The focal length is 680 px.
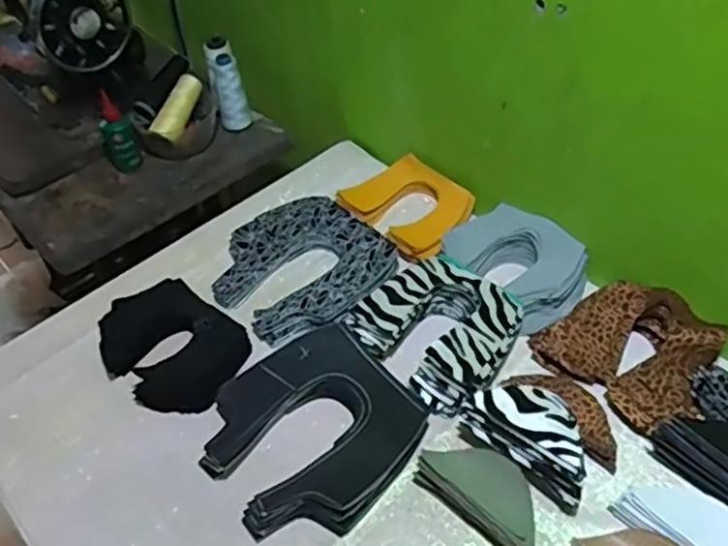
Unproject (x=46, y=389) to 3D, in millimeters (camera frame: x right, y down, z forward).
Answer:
(-333, 123, 718)

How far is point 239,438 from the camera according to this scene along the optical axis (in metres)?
0.655

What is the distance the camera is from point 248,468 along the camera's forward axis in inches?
25.48

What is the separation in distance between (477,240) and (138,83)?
59.3 centimetres

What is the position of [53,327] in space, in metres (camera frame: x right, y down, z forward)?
(-0.348, 0.061, 0.766)

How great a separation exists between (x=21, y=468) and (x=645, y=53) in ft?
2.257

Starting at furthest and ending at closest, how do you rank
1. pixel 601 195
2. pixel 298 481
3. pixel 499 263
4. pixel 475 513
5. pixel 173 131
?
pixel 173 131, pixel 499 263, pixel 601 195, pixel 298 481, pixel 475 513

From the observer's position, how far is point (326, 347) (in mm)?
689

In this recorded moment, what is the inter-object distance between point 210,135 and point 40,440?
0.507 meters

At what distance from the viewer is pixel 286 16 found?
1.029 metres

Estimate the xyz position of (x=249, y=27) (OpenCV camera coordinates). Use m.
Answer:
(-0.185, -0.396, 1.102)

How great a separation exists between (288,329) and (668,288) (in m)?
0.402

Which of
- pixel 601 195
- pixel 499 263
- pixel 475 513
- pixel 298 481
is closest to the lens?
pixel 475 513

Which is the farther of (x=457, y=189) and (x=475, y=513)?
(x=457, y=189)

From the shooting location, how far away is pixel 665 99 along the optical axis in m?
0.602

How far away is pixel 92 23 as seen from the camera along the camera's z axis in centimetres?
94.4

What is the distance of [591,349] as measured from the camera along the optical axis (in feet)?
2.259

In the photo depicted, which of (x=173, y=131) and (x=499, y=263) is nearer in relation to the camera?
(x=499, y=263)

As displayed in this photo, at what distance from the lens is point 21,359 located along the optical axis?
73.8cm

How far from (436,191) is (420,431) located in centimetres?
34.2

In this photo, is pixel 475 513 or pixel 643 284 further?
pixel 643 284

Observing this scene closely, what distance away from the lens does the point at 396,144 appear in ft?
3.169

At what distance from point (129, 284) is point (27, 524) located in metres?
0.293
